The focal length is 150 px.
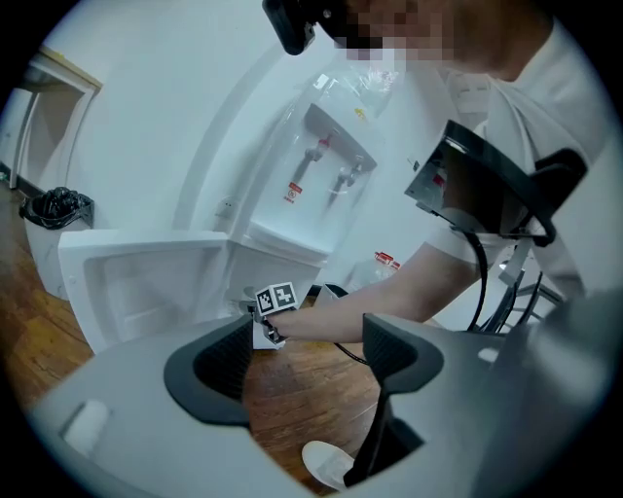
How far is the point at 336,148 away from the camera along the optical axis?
316 millimetres

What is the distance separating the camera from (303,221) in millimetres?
370

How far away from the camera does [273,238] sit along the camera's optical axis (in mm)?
300

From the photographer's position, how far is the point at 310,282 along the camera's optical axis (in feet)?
1.59

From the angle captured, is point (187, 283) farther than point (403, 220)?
No

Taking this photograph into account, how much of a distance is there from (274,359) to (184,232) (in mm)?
522

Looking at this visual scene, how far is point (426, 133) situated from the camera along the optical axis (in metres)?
1.00

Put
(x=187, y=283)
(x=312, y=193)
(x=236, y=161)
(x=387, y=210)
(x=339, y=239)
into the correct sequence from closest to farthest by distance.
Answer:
(x=187, y=283) < (x=312, y=193) < (x=339, y=239) < (x=236, y=161) < (x=387, y=210)

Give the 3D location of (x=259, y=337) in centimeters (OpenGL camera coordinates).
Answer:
(-19.4, -33.5, -47.6)

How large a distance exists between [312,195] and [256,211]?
145 mm

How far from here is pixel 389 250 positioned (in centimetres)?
121.7

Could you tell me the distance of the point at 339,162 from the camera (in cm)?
34.0

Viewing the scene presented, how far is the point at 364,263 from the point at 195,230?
109.2cm

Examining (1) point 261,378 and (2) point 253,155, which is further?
(2) point 253,155

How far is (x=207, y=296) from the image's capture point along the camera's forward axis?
1.029 feet

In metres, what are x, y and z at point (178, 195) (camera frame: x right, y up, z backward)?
(-0.393, 0.156, -0.331)

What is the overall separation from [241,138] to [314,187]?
497 mm

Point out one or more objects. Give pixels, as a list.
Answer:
- water dispenser [321,184]
